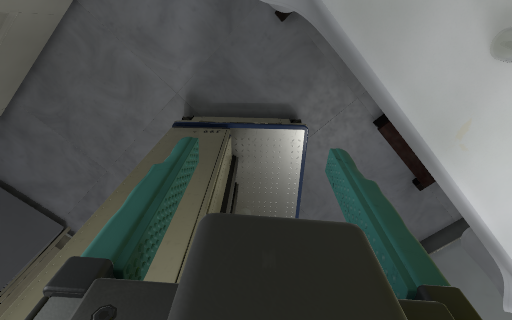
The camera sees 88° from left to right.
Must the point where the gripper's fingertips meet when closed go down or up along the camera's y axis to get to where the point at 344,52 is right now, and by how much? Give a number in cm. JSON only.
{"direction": "up", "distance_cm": 20.4}

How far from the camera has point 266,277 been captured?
38mm

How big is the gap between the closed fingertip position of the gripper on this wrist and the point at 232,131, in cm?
100.4

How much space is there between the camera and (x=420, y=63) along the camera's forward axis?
0.461 meters

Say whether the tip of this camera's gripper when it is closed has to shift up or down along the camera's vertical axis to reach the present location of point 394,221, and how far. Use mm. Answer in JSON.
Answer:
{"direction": "down", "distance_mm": 27}

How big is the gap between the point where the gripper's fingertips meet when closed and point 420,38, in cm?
43.4

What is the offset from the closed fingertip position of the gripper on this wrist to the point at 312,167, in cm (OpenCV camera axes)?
(29.5, 4.3, 124.4)

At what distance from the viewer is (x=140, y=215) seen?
0.095m

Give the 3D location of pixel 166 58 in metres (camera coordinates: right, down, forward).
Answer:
(-0.397, -0.450, 1.182)

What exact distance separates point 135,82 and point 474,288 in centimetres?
188.5

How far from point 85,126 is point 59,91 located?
0.617 feet

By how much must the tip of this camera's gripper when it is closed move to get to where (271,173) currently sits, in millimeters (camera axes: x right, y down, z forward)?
(68, 67, 1081)

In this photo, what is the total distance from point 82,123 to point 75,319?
5.027 feet

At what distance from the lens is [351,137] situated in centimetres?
133.4

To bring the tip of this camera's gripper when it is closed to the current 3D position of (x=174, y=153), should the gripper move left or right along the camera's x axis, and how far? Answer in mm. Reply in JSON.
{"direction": "left", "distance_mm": 48}

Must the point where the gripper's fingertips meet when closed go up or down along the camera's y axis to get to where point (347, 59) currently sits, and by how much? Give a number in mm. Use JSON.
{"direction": "up", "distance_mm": 199}

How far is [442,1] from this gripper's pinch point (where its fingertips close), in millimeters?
456

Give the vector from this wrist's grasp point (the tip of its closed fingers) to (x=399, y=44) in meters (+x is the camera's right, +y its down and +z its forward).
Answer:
(0.237, -0.191, 0.280)

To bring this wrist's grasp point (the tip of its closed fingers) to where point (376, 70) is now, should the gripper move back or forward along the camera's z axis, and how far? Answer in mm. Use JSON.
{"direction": "forward", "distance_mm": 298}

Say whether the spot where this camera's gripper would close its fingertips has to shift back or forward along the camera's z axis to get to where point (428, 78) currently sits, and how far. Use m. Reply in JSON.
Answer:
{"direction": "forward", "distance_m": 0.304}
